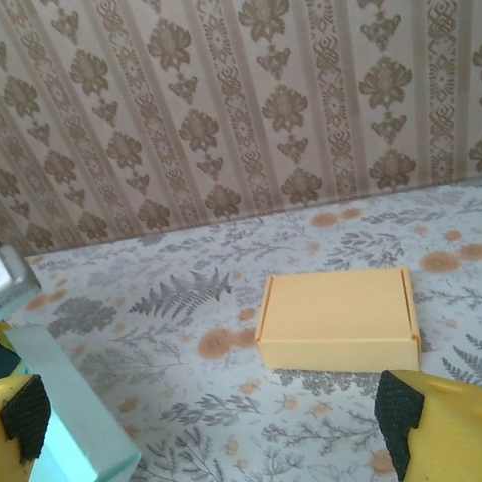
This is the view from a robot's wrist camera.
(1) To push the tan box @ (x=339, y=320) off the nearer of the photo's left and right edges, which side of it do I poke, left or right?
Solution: left
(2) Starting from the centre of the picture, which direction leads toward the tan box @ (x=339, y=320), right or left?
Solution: right
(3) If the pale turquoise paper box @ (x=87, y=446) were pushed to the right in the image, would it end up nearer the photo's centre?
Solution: yes
